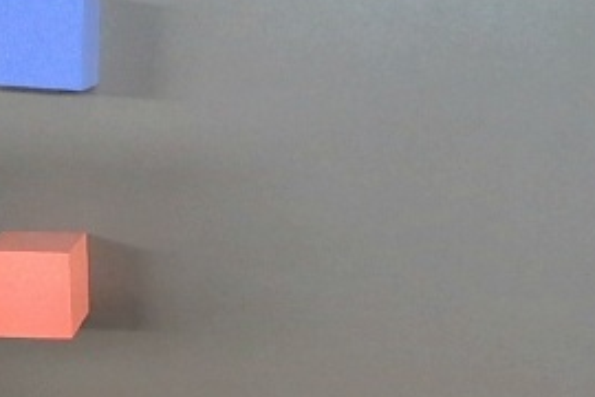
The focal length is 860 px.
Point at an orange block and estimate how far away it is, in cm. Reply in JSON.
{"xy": [31, 287], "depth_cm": 56.3}
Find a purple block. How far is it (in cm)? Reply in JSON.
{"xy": [40, 36], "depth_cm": 51.4}
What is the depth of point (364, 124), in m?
0.588
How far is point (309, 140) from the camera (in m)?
0.592
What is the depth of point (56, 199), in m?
0.609
